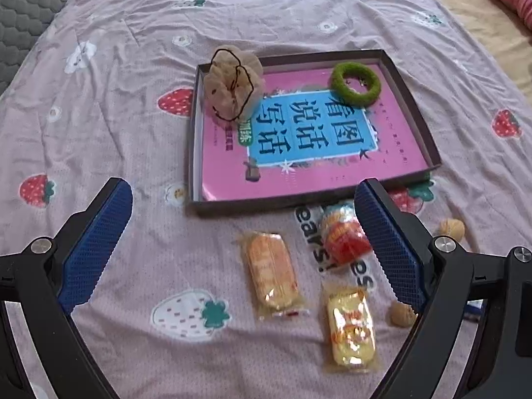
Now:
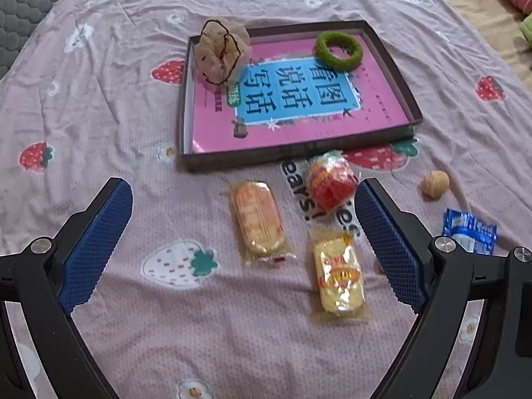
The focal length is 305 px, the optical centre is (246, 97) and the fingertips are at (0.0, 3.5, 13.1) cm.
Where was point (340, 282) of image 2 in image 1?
[352, 336]
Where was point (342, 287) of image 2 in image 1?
[354, 341]
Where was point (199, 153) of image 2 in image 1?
[209, 200]
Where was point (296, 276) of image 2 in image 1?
[309, 329]
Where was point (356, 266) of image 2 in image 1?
[369, 322]
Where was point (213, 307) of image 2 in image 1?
[224, 356]
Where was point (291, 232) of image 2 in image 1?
[304, 284]
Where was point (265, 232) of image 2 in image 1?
[279, 288]
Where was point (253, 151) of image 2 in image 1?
[267, 200]
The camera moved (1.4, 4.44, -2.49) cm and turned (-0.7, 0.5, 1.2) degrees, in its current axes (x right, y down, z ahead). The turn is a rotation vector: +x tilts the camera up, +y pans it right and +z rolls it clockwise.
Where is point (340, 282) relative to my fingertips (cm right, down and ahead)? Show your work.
In image 1: (352, 336)
Lens distortion: too large to triangulate
Estimated depth ≈ 21.9 cm
Right of the camera ≈ 8.1 cm
Down from the camera ≈ 15.9 cm
From the fingertips = (right, down, depth) − fingertips = (8.1, 15.9, 21.9) − (0.0, 3.5, 13.1) = (8.1, 12.4, 8.8) cm
If I closed now, would that point be between the fingertips? no
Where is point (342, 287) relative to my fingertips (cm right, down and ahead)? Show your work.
In image 1: (354, 341)
Lens distortion: too large to triangulate
Estimated depth ≈ 21.5 cm
Right of the camera ≈ 8.3 cm
Down from the camera ≈ 16.2 cm
From the fingertips = (right, down, depth) − fingertips = (8.3, 16.2, 21.5) − (0.0, 3.5, 13.1) = (8.3, 12.7, 8.4) cm
If I closed now, would that point be between the fingertips? no
